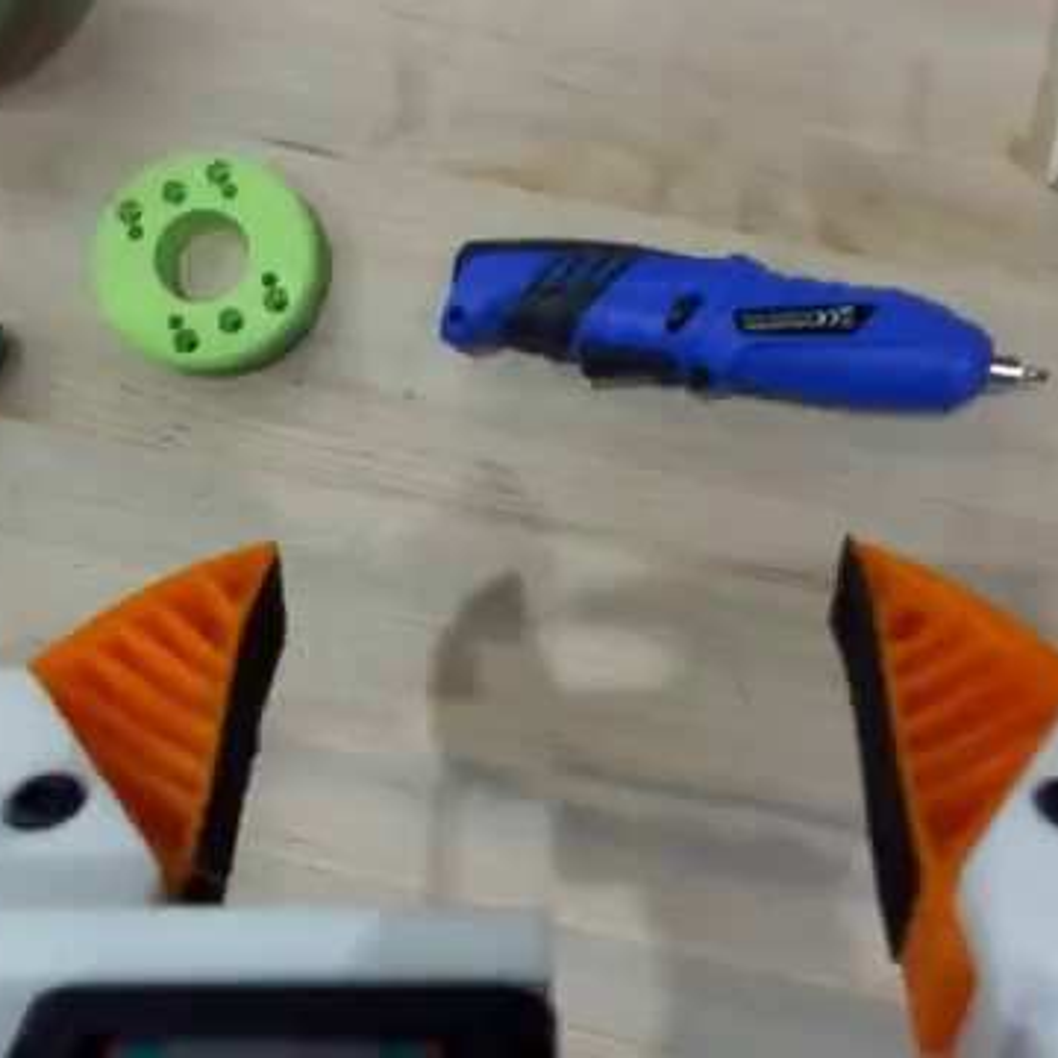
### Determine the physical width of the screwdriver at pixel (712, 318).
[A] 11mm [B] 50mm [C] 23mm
B

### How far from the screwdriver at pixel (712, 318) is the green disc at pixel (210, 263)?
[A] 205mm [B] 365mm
A

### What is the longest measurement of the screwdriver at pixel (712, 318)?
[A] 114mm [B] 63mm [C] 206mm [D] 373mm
C

